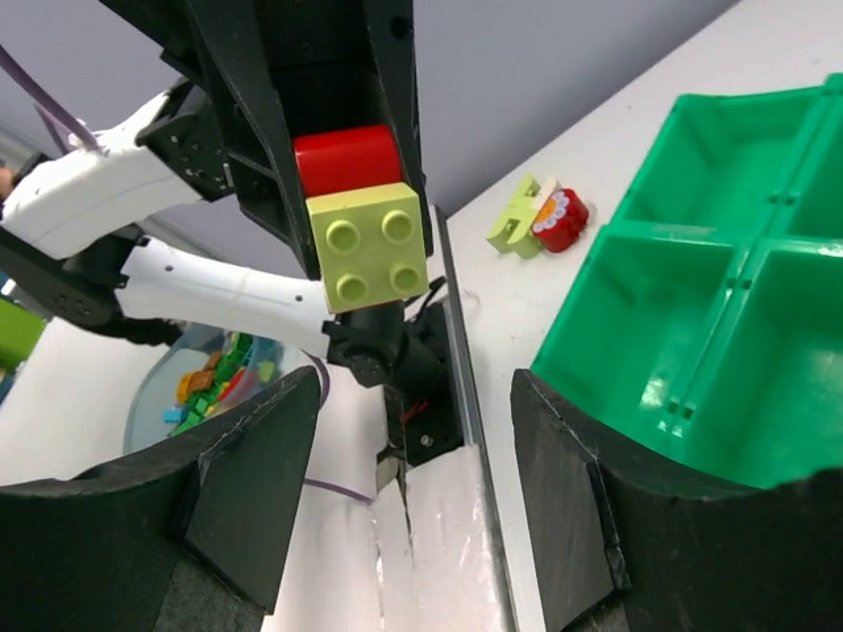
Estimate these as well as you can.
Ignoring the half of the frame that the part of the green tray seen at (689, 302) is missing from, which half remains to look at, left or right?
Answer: right
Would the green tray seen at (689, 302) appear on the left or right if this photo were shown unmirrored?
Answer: right
